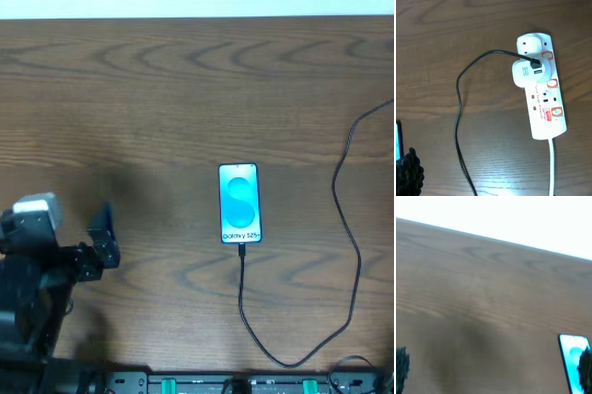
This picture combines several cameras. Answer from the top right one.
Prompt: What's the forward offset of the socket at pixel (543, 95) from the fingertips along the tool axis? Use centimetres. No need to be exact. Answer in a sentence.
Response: Projected onto the approach axis, the distance from the fingertips to the socket at pixel (543, 95) comes to 23 centimetres.

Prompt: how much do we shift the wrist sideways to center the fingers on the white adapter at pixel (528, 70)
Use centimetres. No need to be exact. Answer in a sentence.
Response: The horizontal offset in the image from the tool tip to the white adapter at pixel (528, 70) is 4 centimetres right.

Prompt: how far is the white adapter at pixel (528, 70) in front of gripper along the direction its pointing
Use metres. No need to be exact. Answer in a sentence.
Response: Measured along the approach axis, the fingertips are short of the white adapter at pixel (528, 70) by 0.23 metres.

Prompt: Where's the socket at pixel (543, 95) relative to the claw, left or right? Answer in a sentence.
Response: Relative to the gripper, the socket at pixel (543, 95) is on the right.

